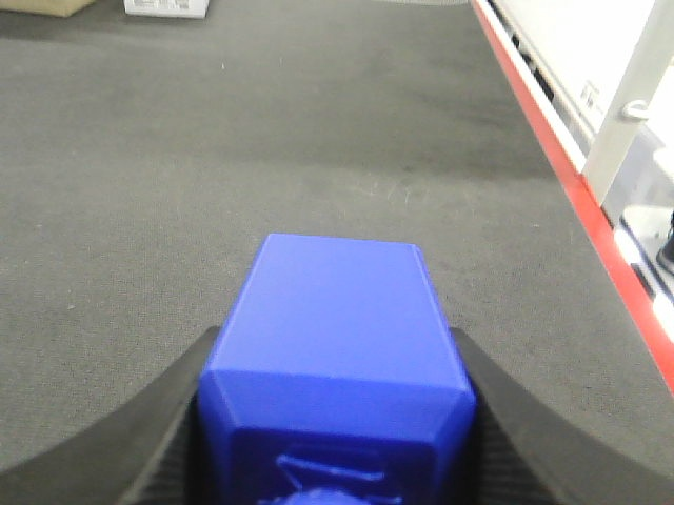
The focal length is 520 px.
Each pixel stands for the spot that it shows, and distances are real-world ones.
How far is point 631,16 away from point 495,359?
1.460ft

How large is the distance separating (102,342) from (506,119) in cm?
61.3

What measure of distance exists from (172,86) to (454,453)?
753mm

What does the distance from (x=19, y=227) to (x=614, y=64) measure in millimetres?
673

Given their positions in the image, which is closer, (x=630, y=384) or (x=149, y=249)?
(x=630, y=384)

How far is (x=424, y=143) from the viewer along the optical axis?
2.247ft

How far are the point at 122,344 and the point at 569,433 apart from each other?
375 millimetres

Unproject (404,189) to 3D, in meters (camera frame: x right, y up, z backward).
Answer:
(0.078, 0.051, -0.597)

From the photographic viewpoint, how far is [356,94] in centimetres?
78.9

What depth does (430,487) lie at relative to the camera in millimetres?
85

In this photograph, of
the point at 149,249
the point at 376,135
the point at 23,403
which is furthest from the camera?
the point at 376,135

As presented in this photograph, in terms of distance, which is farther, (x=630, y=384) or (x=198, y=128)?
(x=198, y=128)

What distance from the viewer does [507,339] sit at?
17.06 inches

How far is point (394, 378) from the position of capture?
87mm

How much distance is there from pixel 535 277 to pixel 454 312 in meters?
0.102

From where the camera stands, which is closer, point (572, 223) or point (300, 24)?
point (572, 223)

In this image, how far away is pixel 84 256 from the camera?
0.465 metres

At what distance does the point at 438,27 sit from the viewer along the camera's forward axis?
1.071 meters

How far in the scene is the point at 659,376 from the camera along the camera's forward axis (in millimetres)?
418

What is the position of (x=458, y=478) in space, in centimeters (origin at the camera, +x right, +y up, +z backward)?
(2.1, -4.2, -9.0)

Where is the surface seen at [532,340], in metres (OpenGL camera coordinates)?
(0.163, -0.089, -0.436)

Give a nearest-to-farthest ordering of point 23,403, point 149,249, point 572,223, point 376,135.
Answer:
1. point 23,403
2. point 149,249
3. point 572,223
4. point 376,135

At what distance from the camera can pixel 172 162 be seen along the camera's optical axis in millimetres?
595
